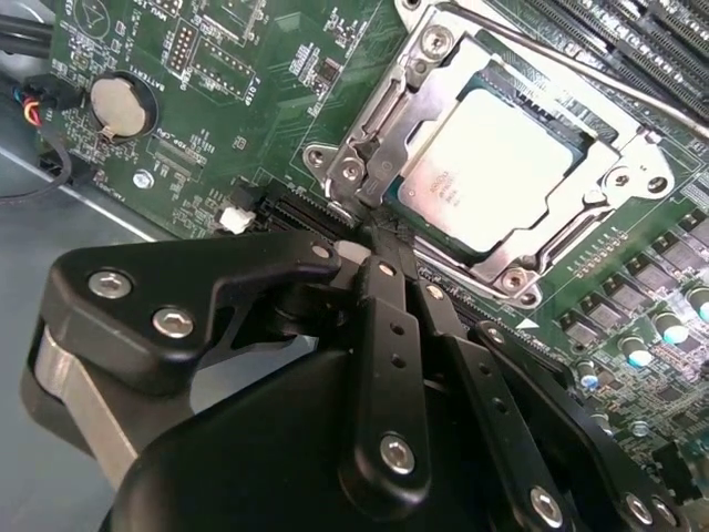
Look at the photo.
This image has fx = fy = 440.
Looking at this photo, is point (x=553, y=439) farther from the camera than point (x=310, y=132)? Answer yes or no.
No.
Looking at this photo, is point (x=357, y=93) farther from the camera than point (x=684, y=464)? Answer yes or no.
No.
Looking at this photo, is point (x=596, y=215) farther from the camera than point (x=414, y=400)? Answer yes or no.
Yes.
Let me know the depth of point (x=526, y=464). Give it in cm.
7.2 cm.
Between point (x=684, y=464) and point (x=310, y=132), what's the distance? Give it in cm.
20.2 cm.
Calculate the distance from point (x=596, y=215) to point (x=357, y=93). Give it in cm.
8.6 cm.
